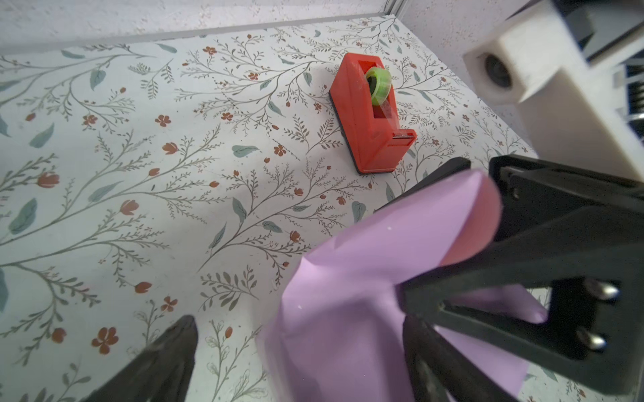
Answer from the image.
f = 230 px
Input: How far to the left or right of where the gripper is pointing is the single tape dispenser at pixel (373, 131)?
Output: 0.080m to the right
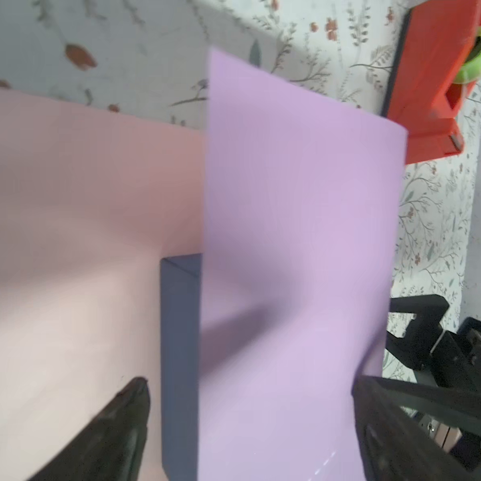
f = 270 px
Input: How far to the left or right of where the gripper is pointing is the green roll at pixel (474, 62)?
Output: 0.204m to the right
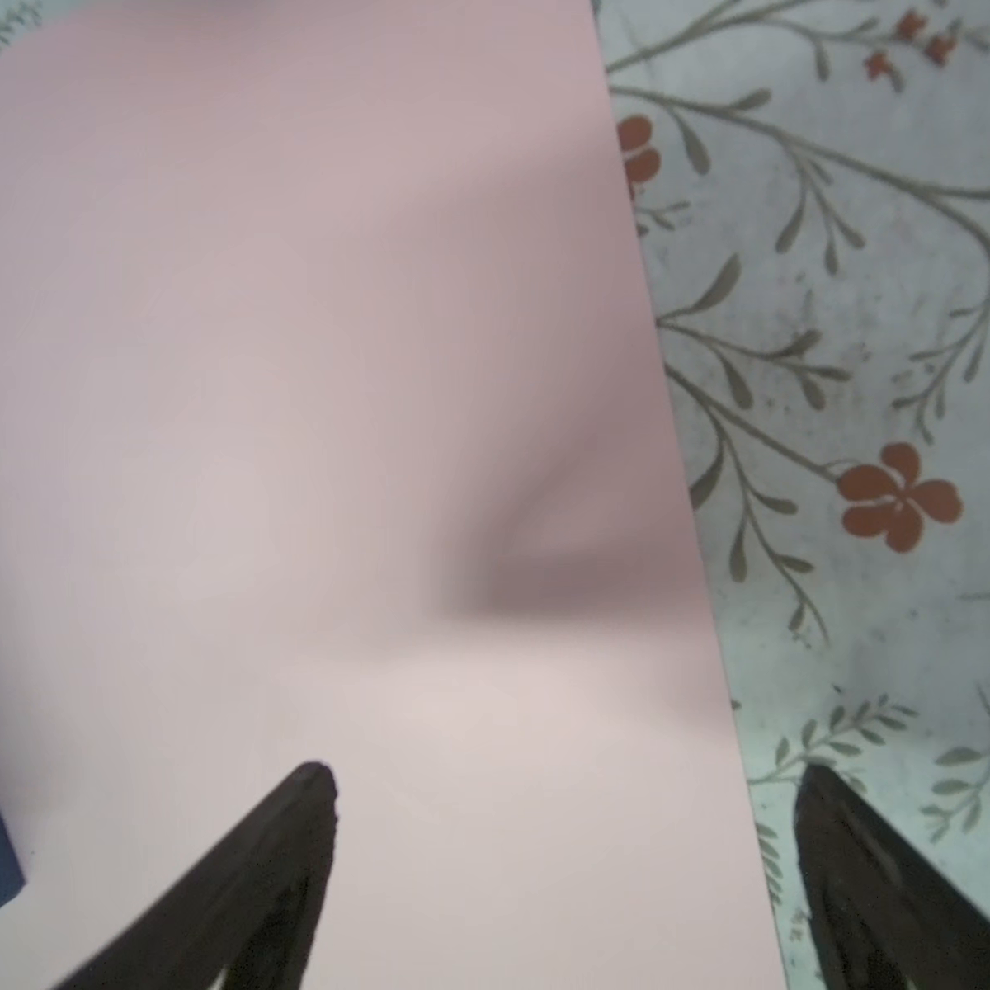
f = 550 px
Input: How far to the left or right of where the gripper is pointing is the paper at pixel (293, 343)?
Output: 0.062m to the left
